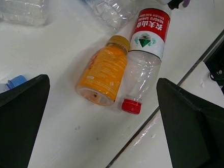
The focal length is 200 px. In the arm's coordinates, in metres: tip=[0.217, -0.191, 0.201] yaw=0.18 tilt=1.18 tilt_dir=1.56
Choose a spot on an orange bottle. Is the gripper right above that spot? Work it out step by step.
Orange bottle: at (102, 68)
Going straight down, the gripper lands at: (54, 95)
Error right in the image ≈ 0.057 m
Error up in the image ≈ 0.038 m
Image right, in the arm's axes = (cos(yaw), sin(yaw)) = (cos(0.18), sin(0.18)) = (0.984, 0.179)
Image up, in the arm's axes = (-sin(yaw), cos(yaw)) = (-0.179, 0.984)
Move = error right * image right + error up * image up = 0.057 * (0.984, 0.179) + 0.038 * (-0.179, 0.984) = (0.049, 0.048) m
Target = tip + move = (0.217, -0.191) + (0.049, 0.048) = (0.266, -0.143) m
Length of the move = sqrt(0.049^2 + 0.048^2) = 0.069 m
Lined up (within 0.02 m)? 0.069 >= 0.02, so no
